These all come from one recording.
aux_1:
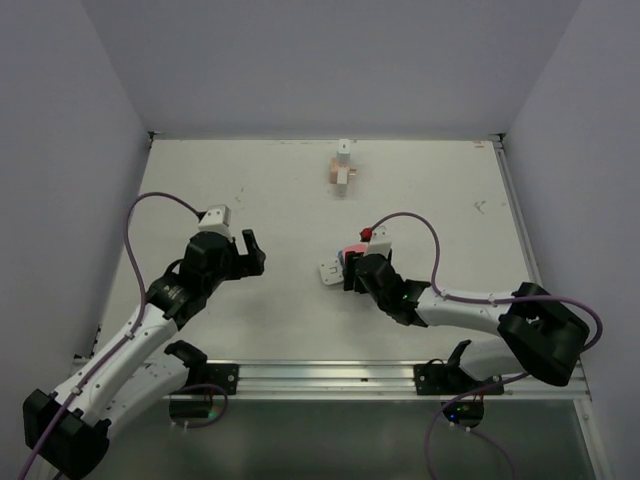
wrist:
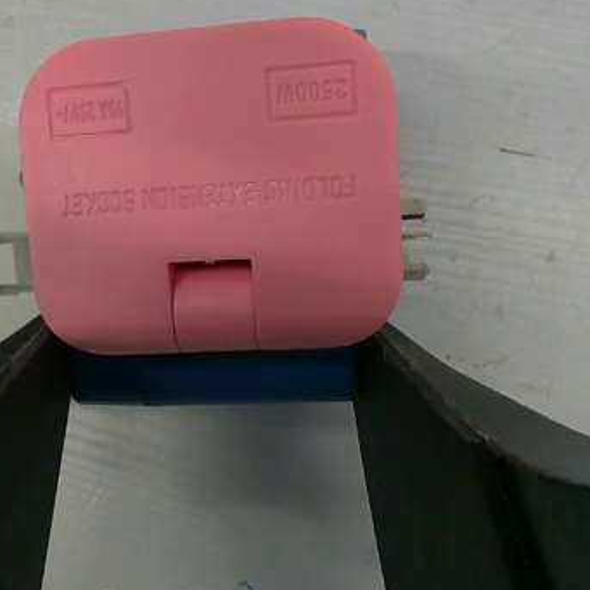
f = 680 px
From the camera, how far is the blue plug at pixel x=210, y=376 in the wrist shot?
13.4 centimetres
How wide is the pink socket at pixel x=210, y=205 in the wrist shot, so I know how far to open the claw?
6.2 centimetres
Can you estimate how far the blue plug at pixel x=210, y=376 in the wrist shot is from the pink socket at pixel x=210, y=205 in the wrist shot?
3.9 centimetres
